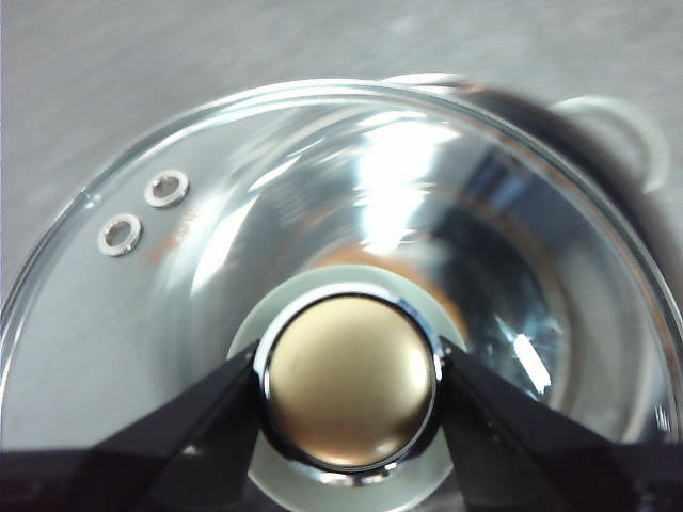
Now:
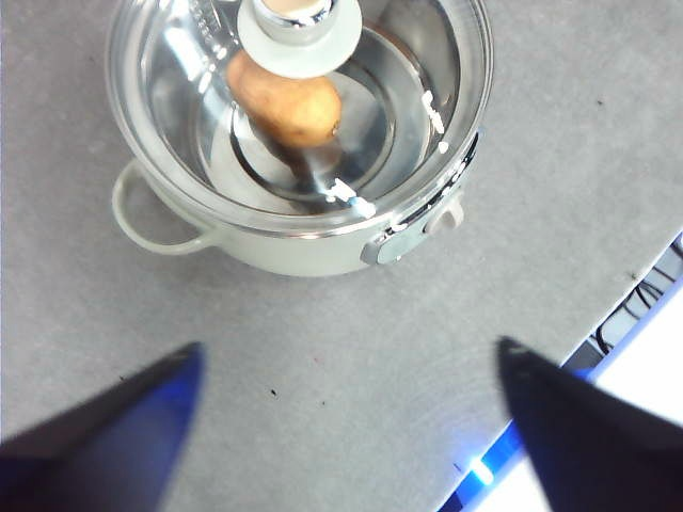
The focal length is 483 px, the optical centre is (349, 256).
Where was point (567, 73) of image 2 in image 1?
out of view
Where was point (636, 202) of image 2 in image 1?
out of view
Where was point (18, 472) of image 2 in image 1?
on the gripper
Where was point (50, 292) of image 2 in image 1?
hidden
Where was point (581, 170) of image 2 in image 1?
out of view
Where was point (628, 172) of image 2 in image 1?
out of view
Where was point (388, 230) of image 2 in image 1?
out of view
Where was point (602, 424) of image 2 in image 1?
on the gripper
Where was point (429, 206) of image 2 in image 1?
out of view
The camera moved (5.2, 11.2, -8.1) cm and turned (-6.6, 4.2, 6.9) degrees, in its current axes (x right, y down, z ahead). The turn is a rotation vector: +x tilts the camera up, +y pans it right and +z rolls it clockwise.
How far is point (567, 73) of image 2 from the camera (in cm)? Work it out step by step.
Same point in image 1: out of view, so can't triangulate
Depth by eye ≈ 46.5 cm
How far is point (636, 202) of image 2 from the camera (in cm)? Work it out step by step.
Same point in image 1: out of view, so can't triangulate
Depth by eye ≈ 43.7 cm
